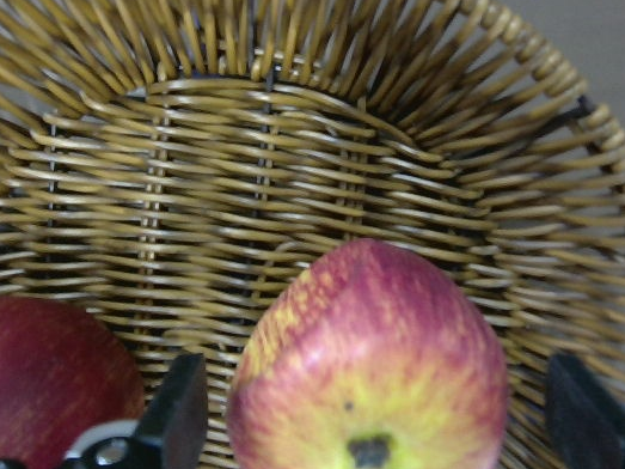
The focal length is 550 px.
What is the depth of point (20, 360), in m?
0.128
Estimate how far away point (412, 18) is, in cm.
13.6
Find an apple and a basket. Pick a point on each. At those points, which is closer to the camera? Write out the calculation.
Apple: pixel (372, 367), depth ≈ 11.6 cm
Basket: pixel (184, 103), depth ≈ 16.3 cm
Comparison: 11.6 < 16.3
Closer to the camera: apple
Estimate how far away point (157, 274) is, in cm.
17.6
